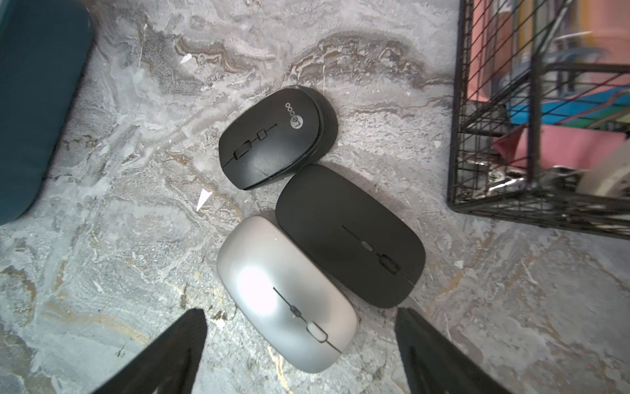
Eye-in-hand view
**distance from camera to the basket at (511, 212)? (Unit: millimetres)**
160 millimeters

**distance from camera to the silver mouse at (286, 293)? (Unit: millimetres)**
146 millimeters

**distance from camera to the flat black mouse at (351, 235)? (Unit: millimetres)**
152 millimeters

